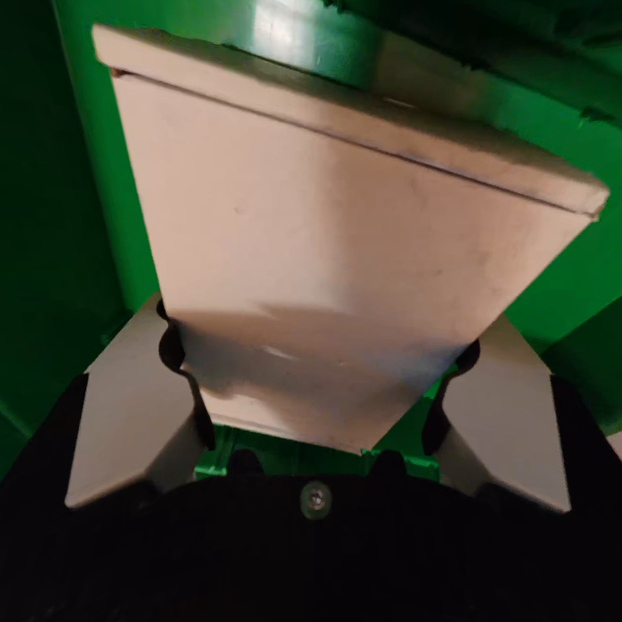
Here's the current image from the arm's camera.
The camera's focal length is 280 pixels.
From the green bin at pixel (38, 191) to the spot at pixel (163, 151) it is 0.078 metres.
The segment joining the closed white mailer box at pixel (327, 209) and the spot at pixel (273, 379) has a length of 0.077 metres.
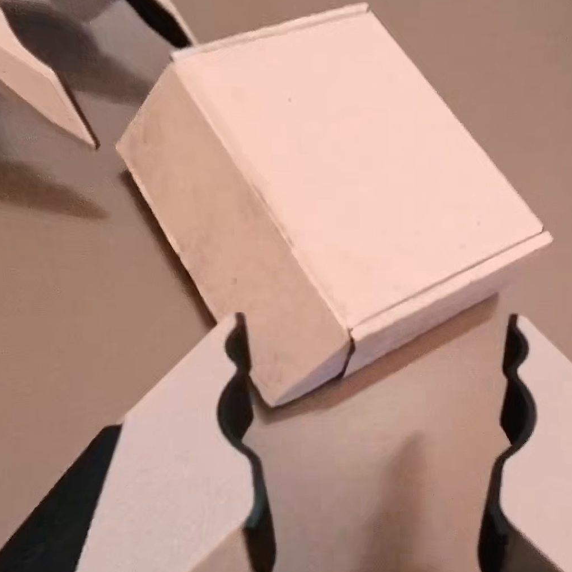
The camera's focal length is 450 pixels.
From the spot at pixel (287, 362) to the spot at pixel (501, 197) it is 0.121 metres.
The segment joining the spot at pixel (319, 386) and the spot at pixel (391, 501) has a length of 0.062 metres.
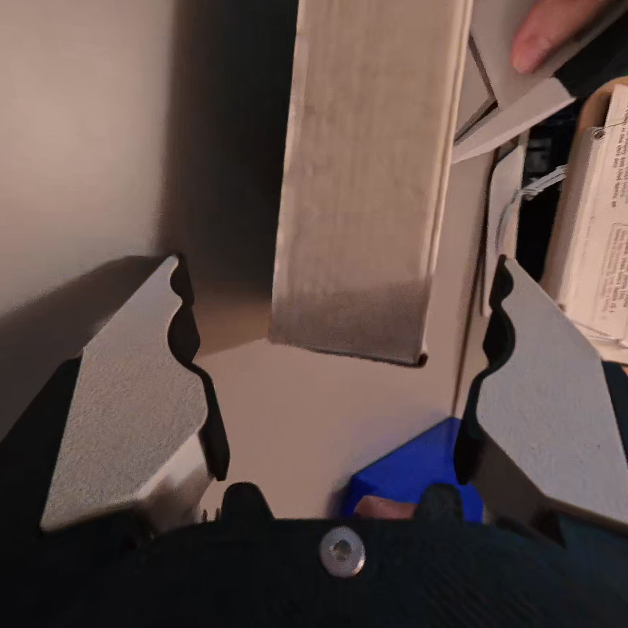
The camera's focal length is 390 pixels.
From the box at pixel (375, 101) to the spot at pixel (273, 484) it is 0.209 metres.
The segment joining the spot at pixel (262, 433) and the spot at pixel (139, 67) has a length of 0.175 metres.
